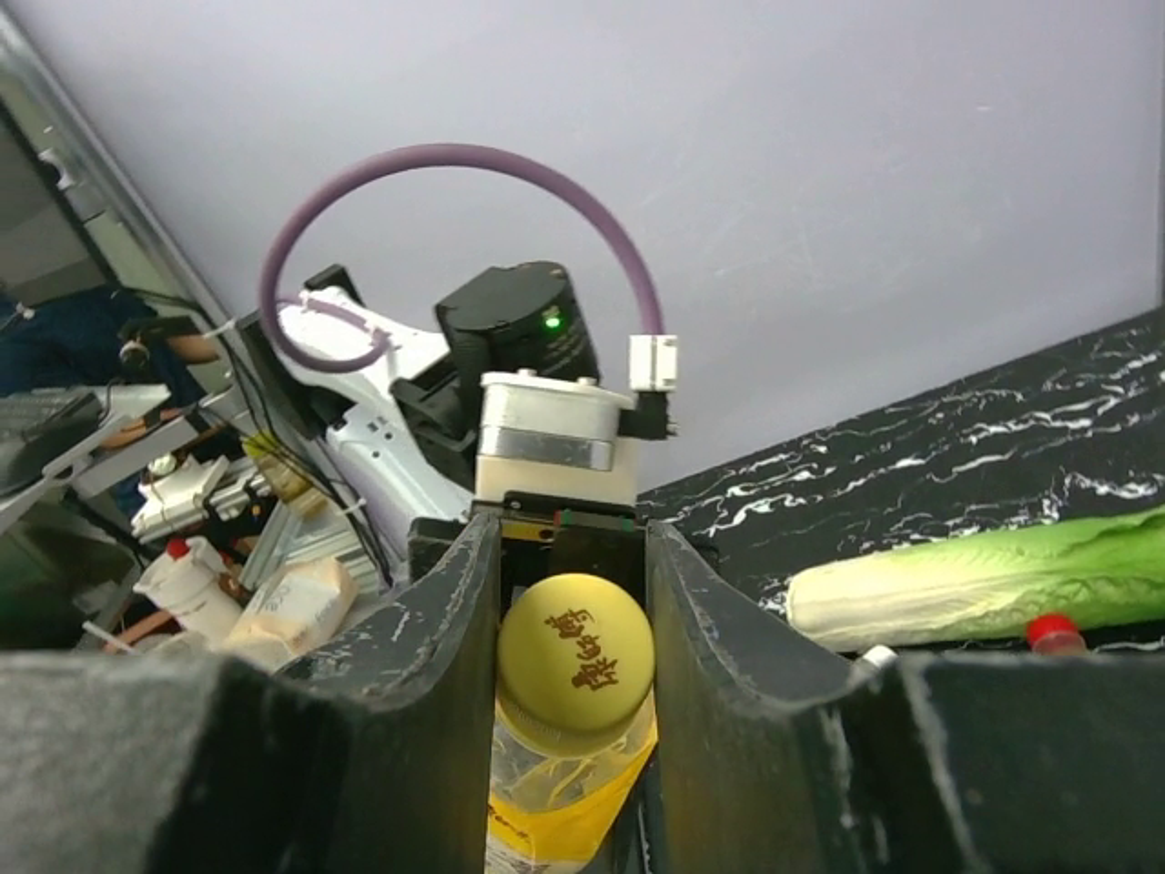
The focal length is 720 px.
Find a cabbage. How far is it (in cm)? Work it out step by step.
Location: (976, 587)
Endpoints: (972, 535), (986, 638)
Span in pixels = √((986 - 972)² + (638 - 535)²) = 104 px
True span ≈ 7.6 cm
Distance from the camera = focal length × true span / span in pixels = 720 × 7.6 / 104 = 52.6 cm
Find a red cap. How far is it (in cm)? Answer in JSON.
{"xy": [1053, 623], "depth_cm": 49.6}
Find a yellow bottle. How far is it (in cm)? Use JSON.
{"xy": [576, 647], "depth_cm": 12.1}
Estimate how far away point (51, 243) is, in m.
0.605
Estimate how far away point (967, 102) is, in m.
0.716
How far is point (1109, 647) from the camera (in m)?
0.511
